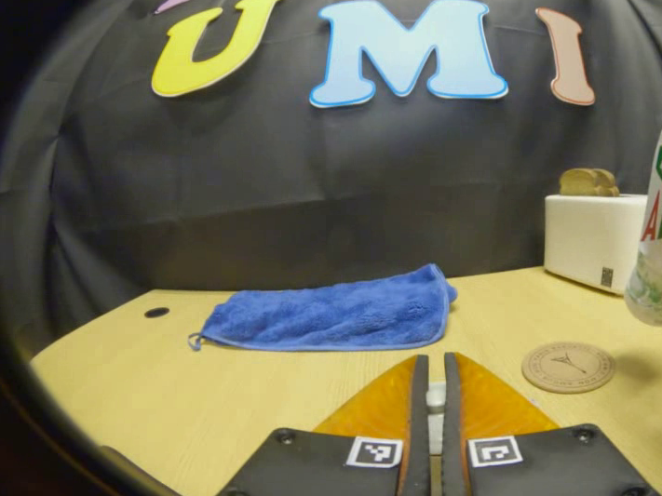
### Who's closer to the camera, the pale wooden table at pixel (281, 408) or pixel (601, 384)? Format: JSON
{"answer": "pixel (601, 384)"}

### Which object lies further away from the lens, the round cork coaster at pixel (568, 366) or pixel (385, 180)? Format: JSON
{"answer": "pixel (385, 180)"}

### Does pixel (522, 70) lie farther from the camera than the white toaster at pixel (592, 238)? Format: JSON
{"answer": true}

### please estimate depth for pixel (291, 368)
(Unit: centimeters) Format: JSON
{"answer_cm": 31.7}

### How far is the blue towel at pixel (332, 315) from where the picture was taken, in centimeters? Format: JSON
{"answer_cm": 38.5}

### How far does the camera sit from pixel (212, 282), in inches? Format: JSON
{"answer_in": 24.8}

